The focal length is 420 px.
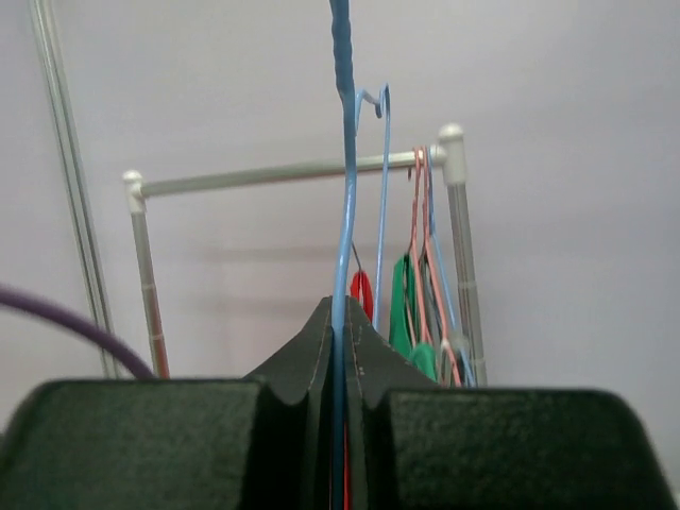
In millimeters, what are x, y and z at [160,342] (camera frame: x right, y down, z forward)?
(-295, 135, 675)

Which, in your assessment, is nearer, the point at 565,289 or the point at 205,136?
the point at 565,289

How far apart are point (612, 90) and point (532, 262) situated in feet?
0.844

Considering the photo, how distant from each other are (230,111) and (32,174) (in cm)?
44.2

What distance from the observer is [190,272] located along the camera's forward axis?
2.836 feet

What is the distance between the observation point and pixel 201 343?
89.3 centimetres

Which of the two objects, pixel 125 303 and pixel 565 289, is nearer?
pixel 565 289

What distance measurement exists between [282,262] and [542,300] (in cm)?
45.2

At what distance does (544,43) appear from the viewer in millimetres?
574

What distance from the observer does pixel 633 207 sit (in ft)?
1.882

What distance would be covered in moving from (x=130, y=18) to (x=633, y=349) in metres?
1.049

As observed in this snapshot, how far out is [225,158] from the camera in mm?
782

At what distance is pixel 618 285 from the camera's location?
0.598 metres

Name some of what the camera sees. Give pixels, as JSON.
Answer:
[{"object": "blue wire", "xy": [350, 175]}]

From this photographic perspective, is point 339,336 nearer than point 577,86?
Yes

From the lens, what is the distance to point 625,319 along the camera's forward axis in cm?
60.4

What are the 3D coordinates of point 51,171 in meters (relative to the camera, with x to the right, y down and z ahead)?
(-0.613, -0.188, 0.868)

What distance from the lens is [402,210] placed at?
68.8 cm
